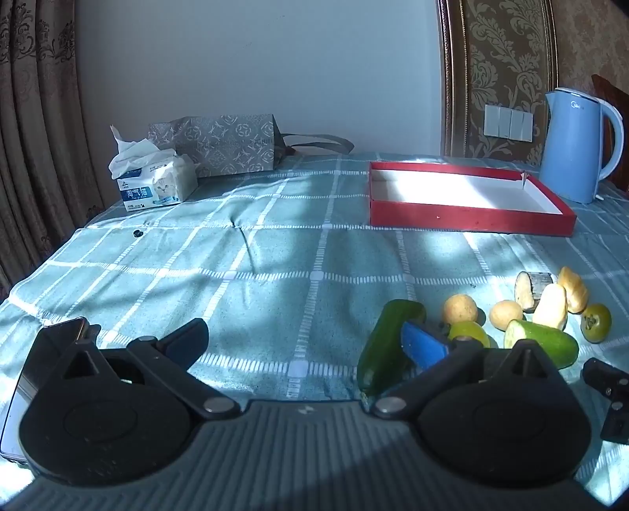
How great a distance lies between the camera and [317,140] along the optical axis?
0.641 metres

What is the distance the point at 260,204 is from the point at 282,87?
19.12 inches

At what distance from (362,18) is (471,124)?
16.18 inches

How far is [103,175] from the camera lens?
958 millimetres

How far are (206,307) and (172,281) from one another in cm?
6.9

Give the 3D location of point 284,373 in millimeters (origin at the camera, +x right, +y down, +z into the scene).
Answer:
(-14, 85, 188)

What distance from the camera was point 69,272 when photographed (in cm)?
32.1

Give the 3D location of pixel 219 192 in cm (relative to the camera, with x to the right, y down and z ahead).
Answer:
(-15.7, -10.4, 51.5)

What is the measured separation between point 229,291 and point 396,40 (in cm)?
75.3

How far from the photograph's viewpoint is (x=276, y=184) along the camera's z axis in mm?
513

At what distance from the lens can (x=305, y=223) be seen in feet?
1.230

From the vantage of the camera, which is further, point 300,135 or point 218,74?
point 218,74

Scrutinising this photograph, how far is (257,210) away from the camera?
1.379 feet

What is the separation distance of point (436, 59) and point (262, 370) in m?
0.817

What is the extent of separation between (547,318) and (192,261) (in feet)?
1.176

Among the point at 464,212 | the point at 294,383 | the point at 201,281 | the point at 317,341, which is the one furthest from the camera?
the point at 464,212

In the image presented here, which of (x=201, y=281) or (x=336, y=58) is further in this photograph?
(x=336, y=58)

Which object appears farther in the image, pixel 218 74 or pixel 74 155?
pixel 74 155

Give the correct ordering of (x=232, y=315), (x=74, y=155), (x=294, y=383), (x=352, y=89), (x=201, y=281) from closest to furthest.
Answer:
(x=294, y=383) → (x=232, y=315) → (x=201, y=281) → (x=352, y=89) → (x=74, y=155)

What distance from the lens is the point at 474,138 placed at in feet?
2.184

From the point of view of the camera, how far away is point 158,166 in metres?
0.456

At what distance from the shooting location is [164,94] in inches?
30.77

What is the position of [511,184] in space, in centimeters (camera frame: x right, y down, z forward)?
(38.6, -12.1, 43.9)
